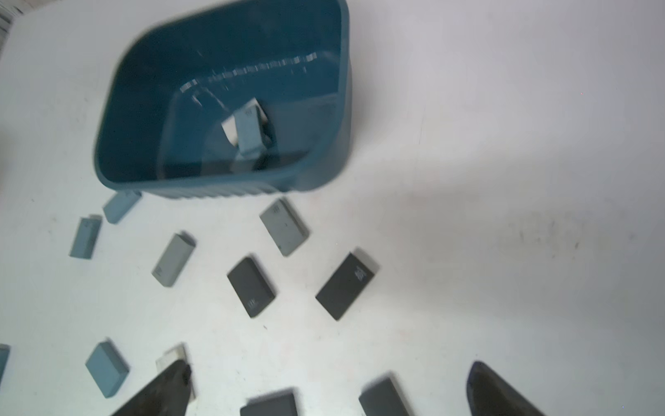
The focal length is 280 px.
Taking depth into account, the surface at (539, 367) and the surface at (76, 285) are 451mm apart.
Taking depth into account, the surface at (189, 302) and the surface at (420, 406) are 217mm apart.
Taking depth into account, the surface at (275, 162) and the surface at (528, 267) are 222mm apart.
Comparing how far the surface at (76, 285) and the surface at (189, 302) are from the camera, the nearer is the surface at (189, 302).
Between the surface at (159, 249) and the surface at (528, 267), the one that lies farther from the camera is the surface at (159, 249).
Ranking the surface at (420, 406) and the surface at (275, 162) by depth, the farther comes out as the surface at (275, 162).
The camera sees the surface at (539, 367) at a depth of 179mm.
